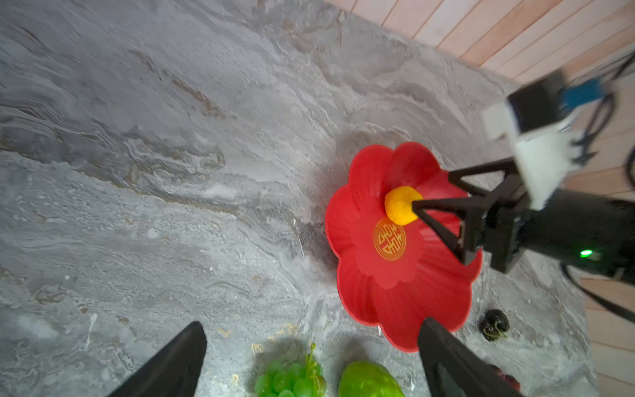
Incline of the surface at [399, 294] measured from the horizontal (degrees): 32
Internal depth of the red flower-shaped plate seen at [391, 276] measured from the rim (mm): 48
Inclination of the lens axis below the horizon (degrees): 66
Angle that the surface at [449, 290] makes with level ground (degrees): 47
